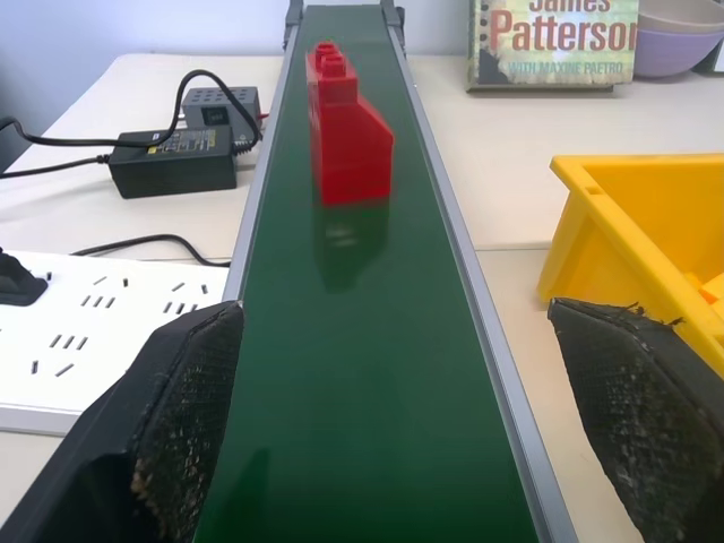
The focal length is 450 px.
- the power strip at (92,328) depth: 21.1 centimeters.
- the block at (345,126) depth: 19.7 centimeters.
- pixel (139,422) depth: 5.9 centimeters.
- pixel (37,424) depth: 18.8 centimeters.
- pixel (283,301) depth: 17.1 centimeters.
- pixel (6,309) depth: 22.0 centimeters.
